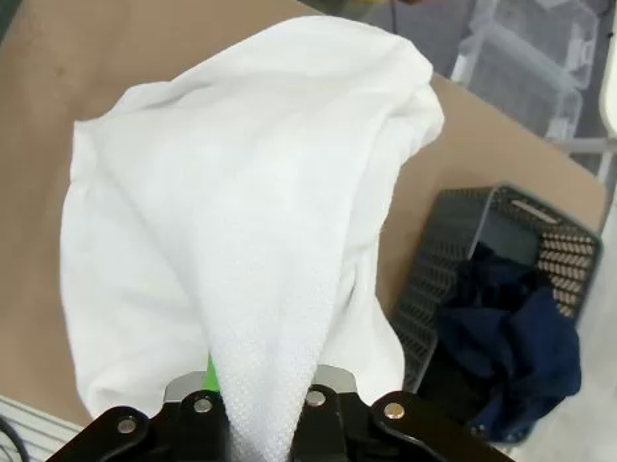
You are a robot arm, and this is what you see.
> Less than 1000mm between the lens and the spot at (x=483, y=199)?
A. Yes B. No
A
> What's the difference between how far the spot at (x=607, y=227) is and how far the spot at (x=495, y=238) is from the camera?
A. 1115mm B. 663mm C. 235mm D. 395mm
A
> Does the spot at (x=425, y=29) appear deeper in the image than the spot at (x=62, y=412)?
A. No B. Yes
B
